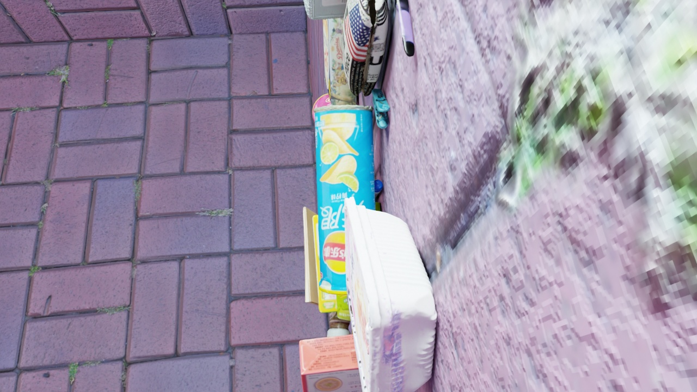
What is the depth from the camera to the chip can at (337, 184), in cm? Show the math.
Opposite edges: (337, 105), (344, 290)
Physical size parallel to the image plane ~ 21.6 cm
Size in the image = sqrt((344 - 337)**2 + (290 - 105)**2) = 185 px
Focal length ~ 500 px
Depth = focal length * physical size / size in the image = 500 * 21.6 / 185 = 58.4 cm
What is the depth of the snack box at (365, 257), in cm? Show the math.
Opposite edges: (363, 205), (368, 335)
Physical size parallel to the image plane ~ 17.3 cm
Size in the image = sqrt((368 - 363)**2 + (335 - 205)**2) = 130 px
Depth = focal length * physical size / size in the image = 500 * 17.3 / 130 = 66.5 cm
